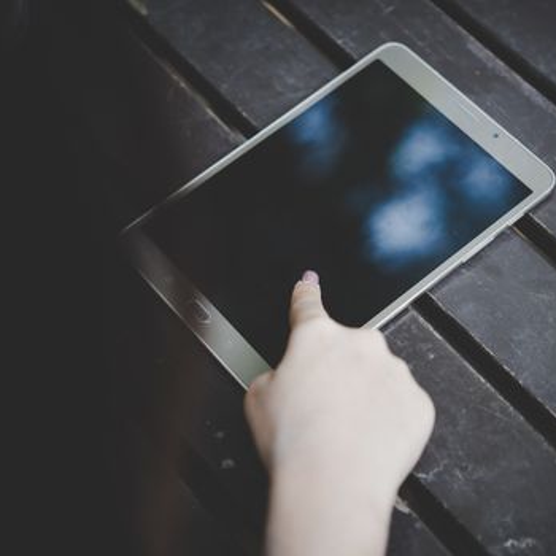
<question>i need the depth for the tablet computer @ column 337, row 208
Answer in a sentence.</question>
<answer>The distance from the camera to the tablet computer @ column 337, row 208 is 0.54 metres.</answer>
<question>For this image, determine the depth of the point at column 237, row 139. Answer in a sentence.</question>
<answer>The estimated depth of the point at column 237, row 139 from the camera is 0.57 metres.</answer>
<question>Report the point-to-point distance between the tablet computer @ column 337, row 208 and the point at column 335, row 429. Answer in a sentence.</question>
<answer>Measured in 3D, the distance from the tablet computer @ column 337, row 208 to the point at column 335, row 429 is 0.12 metres.</answer>
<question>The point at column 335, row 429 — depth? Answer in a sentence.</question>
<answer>The camera sees the point at column 335, row 429 at a depth of 0.47 metres.</answer>
